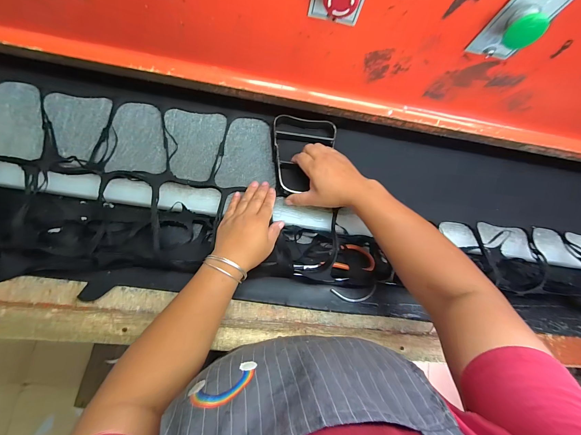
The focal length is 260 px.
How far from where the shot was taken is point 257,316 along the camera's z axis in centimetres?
44.4

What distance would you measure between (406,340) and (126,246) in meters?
0.497

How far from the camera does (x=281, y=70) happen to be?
0.421 metres

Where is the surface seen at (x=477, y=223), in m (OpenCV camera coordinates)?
(0.365, 0.011, 0.516)

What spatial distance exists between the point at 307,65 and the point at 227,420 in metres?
0.445

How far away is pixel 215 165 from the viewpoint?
47.5 cm

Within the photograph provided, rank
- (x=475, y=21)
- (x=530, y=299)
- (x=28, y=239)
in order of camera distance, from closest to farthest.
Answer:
1. (x=475, y=21)
2. (x=28, y=239)
3. (x=530, y=299)

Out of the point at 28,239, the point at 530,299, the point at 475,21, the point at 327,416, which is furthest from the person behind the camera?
the point at 530,299

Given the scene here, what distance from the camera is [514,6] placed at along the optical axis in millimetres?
290

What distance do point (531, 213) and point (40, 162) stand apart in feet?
3.346

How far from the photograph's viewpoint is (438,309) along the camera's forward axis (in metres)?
0.339

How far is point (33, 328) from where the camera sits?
1.179ft

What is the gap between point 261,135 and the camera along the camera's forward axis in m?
0.499

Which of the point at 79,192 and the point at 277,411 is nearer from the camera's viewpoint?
the point at 277,411

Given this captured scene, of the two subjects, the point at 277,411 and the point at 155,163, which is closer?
the point at 277,411

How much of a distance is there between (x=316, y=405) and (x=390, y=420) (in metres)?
0.054

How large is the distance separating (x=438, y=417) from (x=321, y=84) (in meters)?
0.443

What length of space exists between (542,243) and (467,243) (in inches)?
6.69

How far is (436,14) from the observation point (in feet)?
1.025

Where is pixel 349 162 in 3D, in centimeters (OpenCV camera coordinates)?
(9.7, -9.1, 43.9)

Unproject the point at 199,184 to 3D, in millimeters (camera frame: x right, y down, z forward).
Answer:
(-158, -57, 452)

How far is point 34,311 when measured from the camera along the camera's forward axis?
0.368 m

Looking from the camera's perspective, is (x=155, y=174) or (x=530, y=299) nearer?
(x=155, y=174)
